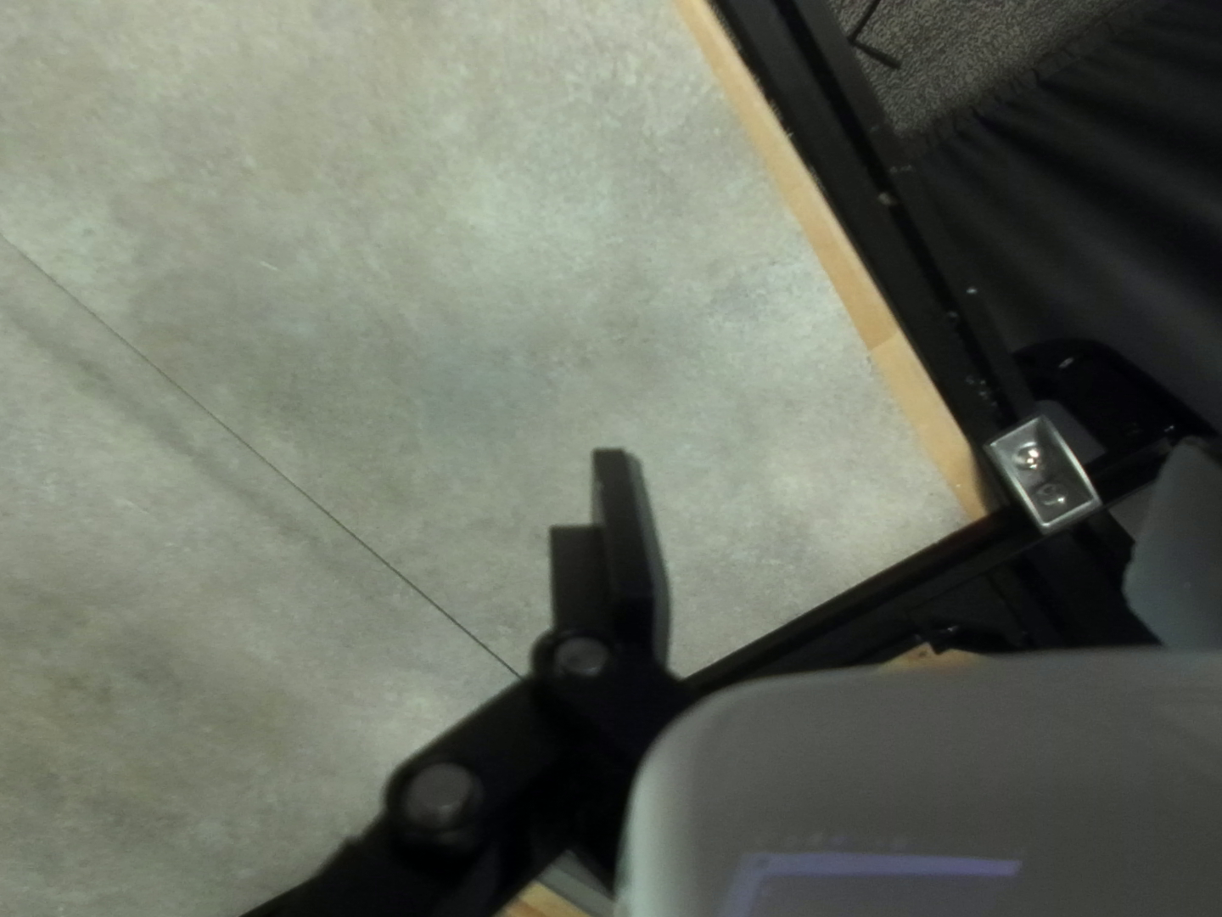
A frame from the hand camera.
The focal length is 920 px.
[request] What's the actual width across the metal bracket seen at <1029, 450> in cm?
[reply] 2.0
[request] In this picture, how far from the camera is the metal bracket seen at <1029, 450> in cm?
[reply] 28.2
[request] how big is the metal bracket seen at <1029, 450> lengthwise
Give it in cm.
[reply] 3.4
